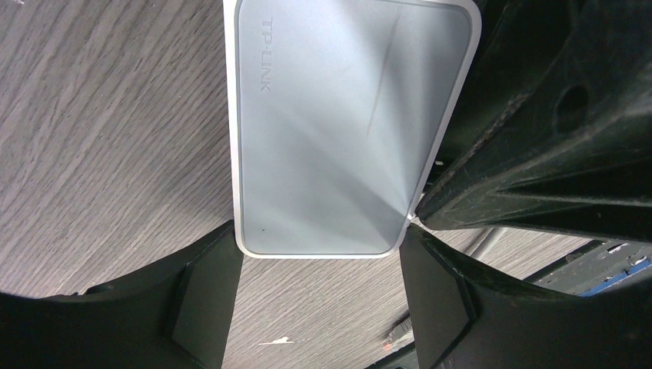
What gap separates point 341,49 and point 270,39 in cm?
1.9

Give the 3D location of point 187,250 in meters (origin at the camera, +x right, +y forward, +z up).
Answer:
(-0.043, 0.103, -0.021)

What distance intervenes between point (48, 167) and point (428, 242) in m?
0.138

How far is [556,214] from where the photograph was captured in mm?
104

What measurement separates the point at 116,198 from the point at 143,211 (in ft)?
0.037

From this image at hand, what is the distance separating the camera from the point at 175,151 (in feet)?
0.415

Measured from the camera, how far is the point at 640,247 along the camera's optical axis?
0.242 m

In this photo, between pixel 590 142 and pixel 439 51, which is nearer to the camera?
pixel 590 142

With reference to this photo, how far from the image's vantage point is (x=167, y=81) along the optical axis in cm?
11.0

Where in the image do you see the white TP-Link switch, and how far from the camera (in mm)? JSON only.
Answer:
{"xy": [338, 131], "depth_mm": 104}

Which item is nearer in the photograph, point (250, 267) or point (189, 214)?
point (189, 214)

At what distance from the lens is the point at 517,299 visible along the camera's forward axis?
0.058m

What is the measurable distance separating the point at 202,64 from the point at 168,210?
6.7 cm

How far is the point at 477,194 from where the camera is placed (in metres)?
0.097

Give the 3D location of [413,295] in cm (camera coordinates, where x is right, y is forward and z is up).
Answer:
(3.2, 12.1, -4.1)

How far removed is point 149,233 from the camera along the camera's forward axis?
14.9cm

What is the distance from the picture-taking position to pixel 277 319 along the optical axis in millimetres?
213

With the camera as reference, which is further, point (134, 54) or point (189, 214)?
point (189, 214)
